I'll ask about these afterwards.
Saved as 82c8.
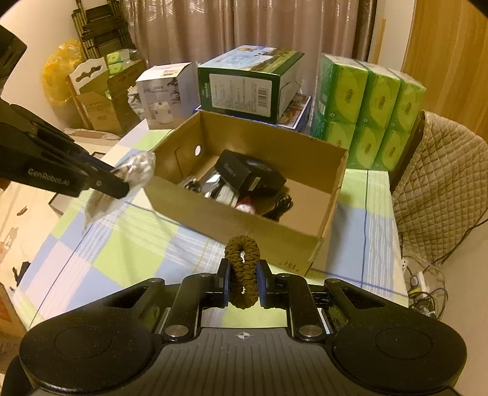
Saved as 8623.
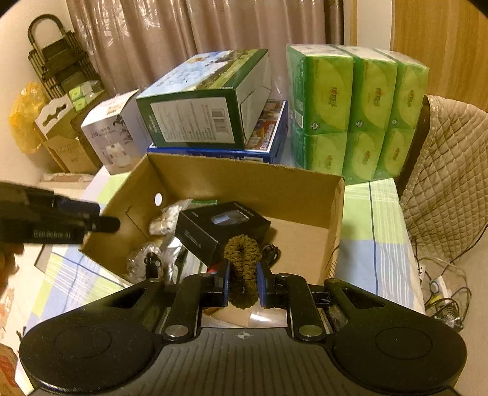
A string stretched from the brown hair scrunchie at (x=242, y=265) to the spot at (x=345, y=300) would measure 8.2cm.
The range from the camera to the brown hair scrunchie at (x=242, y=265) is 14.5cm.
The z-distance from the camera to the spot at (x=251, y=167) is 32.5cm.
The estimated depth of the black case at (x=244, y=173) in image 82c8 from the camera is 37.8cm.
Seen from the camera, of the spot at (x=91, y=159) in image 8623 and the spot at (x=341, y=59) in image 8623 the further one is the spot at (x=91, y=159) in image 8623.
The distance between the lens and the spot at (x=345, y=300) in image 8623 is 7.2cm.
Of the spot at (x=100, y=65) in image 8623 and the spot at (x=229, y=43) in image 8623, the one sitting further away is the spot at (x=100, y=65) in image 8623.
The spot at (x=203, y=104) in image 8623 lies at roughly 33.7cm from the camera.
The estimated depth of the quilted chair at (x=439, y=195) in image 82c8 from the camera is 52.3cm.
